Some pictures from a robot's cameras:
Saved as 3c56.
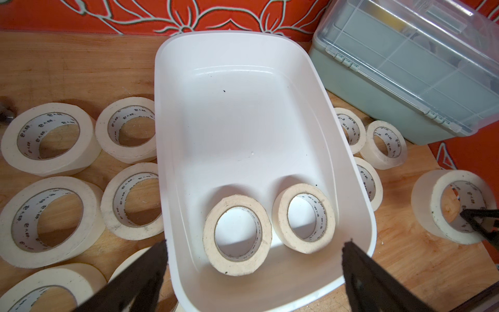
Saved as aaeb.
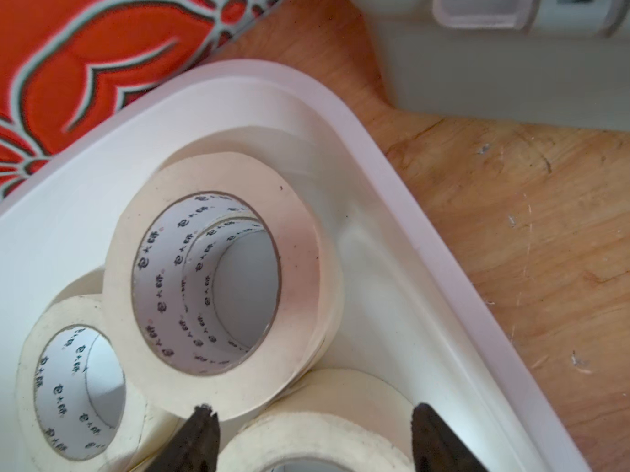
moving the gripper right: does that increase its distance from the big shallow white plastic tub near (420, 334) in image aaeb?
no
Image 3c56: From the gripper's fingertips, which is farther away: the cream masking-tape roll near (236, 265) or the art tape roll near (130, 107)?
the art tape roll
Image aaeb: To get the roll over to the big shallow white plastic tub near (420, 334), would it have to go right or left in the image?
right
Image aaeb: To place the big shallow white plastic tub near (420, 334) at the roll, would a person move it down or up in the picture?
down
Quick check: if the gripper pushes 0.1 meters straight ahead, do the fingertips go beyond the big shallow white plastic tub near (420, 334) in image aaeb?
yes
